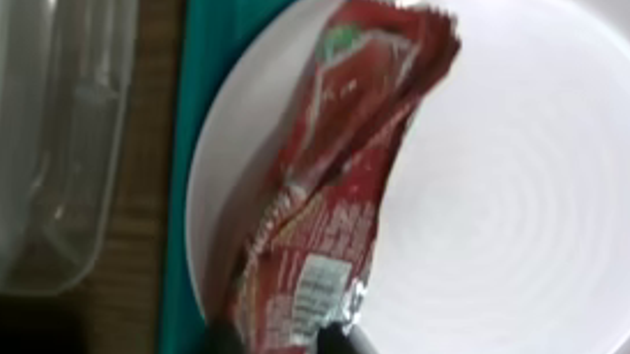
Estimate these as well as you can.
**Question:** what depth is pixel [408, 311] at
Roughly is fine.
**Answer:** around 28cm

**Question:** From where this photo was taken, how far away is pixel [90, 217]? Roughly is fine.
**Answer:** around 26cm

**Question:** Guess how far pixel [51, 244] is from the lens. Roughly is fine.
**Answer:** around 26cm

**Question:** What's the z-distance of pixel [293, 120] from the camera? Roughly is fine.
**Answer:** around 24cm

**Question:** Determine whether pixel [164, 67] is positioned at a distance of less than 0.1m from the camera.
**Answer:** no

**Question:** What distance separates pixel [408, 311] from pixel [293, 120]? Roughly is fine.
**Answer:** around 9cm

